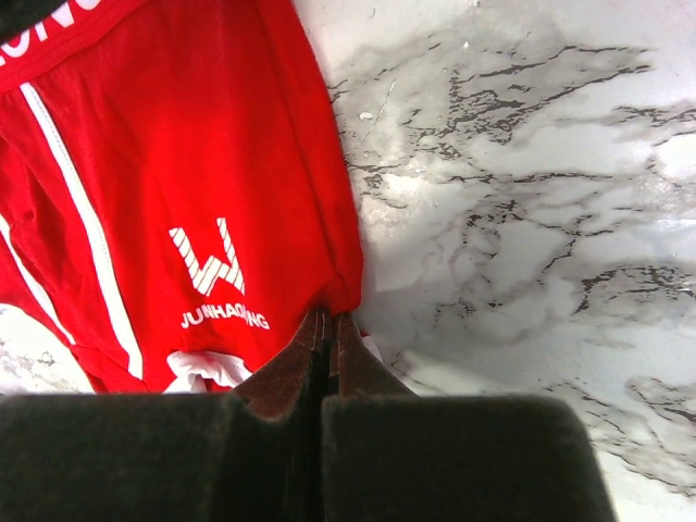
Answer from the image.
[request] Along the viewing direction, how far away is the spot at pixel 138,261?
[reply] Around 18.4 centimeters.
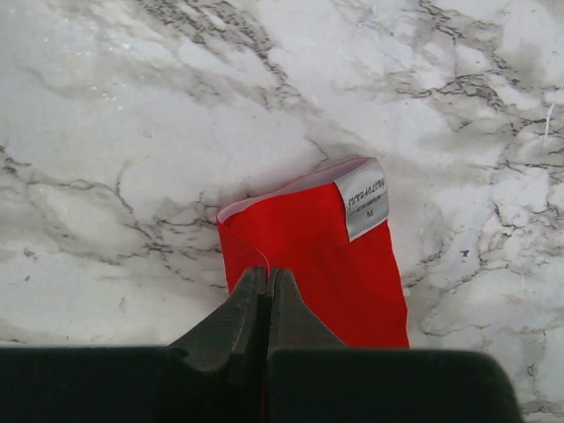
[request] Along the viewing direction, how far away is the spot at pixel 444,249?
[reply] Around 25.3 centimeters.
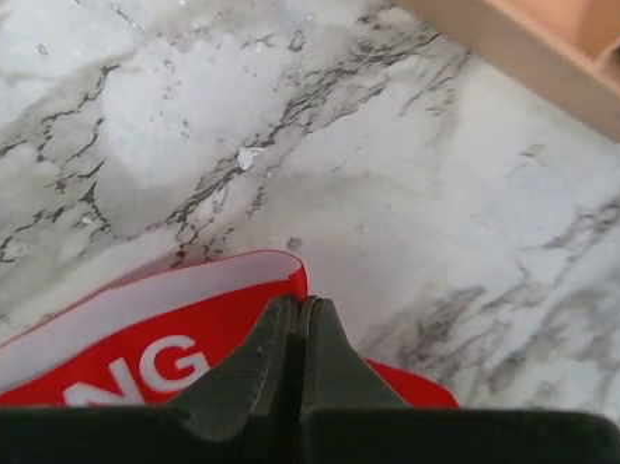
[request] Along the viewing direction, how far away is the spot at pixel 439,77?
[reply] Around 22.0 centimeters.
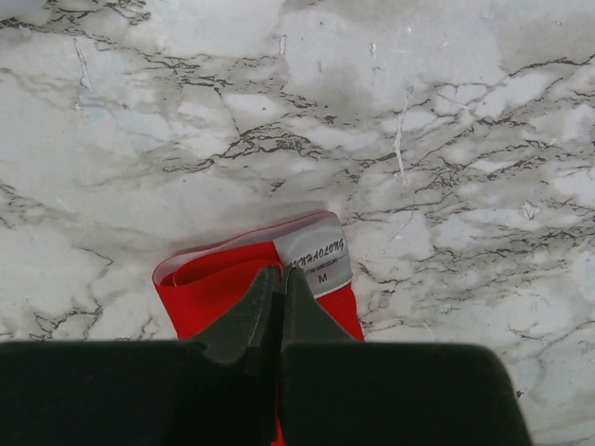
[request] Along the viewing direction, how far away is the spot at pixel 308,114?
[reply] Around 15.5 centimeters.
